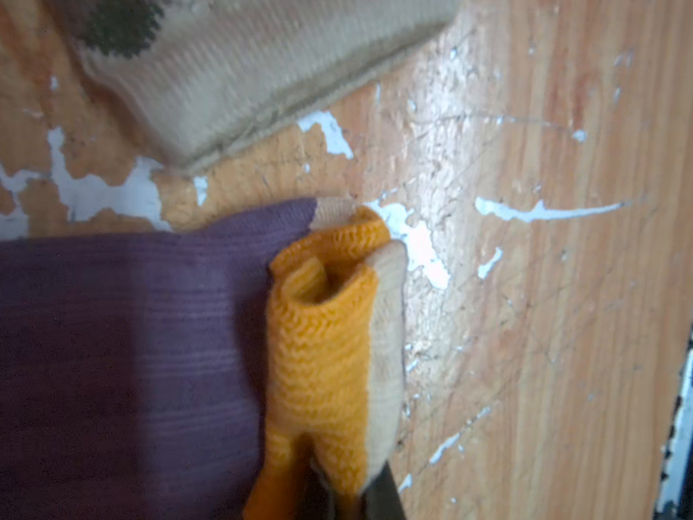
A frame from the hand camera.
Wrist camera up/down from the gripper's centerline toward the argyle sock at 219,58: up
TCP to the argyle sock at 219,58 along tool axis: 2.0 cm
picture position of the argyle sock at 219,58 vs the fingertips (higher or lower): higher
